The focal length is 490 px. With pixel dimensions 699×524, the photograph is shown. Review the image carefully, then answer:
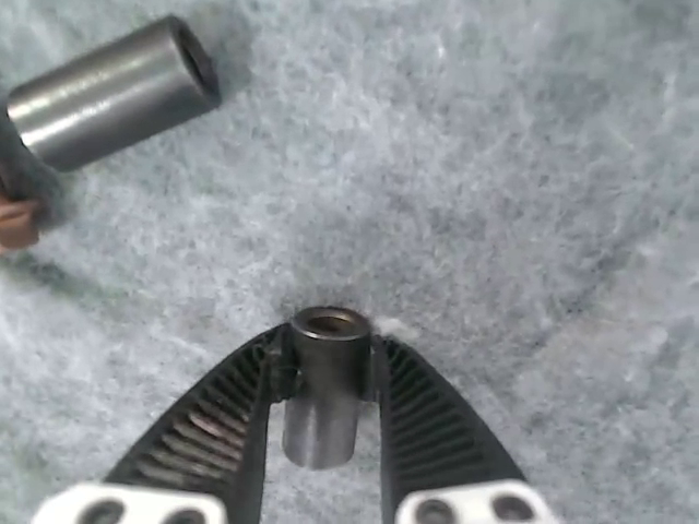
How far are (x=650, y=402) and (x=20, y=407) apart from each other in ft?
0.547

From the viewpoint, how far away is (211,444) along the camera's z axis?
8.6 centimetres

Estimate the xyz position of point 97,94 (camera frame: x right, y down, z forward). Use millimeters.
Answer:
(-48, -31, 91)

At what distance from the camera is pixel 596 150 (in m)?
0.111

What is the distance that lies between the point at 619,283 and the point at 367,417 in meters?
0.072

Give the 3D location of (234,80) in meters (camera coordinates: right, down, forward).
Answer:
(-0.027, -0.039, 0.107)

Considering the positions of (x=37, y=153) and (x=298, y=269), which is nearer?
(x=37, y=153)

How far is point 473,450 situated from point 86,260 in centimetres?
9.7

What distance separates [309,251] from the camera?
4.66 inches

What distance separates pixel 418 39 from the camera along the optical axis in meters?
0.104

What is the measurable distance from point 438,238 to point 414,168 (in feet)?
0.058

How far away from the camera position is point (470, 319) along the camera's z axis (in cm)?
12.4

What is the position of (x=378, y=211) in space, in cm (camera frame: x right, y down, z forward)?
(0.4, -1.2, 11.5)

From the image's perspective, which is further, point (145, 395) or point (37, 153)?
point (145, 395)

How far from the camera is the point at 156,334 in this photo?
12.4 cm

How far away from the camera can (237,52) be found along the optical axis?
105 mm

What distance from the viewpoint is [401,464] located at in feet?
0.280

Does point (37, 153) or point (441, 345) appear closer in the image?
point (37, 153)

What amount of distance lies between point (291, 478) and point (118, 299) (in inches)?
2.63

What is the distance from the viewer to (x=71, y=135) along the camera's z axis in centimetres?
9.4

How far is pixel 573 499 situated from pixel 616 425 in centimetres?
2.6
